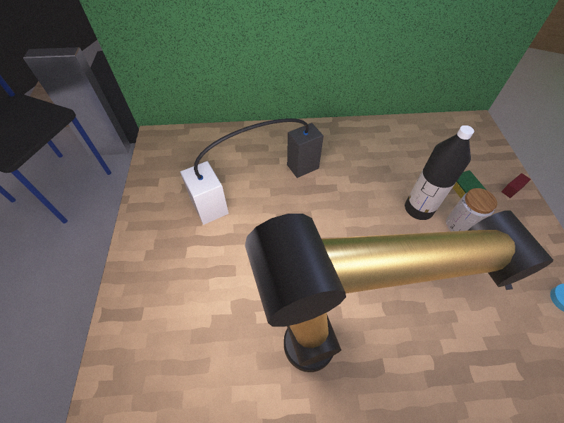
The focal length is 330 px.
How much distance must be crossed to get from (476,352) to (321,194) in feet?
1.87

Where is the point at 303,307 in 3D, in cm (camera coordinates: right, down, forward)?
(2.3, 10.1, 34.8)

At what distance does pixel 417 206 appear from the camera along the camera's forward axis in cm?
94.5

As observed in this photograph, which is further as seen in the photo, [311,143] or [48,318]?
[48,318]

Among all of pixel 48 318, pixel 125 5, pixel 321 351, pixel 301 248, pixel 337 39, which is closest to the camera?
pixel 301 248

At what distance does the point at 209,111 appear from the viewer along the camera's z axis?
1184 millimetres

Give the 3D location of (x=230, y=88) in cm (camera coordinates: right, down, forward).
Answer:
(-17.2, -41.5, 111.4)

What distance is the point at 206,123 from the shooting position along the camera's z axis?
1215mm

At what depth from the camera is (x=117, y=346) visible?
0.78 m

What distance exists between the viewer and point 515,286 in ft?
2.84

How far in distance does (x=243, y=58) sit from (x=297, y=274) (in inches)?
35.01

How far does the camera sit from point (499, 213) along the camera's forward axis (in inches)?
22.06

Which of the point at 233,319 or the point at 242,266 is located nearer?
the point at 233,319

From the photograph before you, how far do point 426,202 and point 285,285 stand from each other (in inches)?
27.93

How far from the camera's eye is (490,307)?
0.83 meters

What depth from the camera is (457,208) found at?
903mm

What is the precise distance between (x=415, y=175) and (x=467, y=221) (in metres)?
0.25
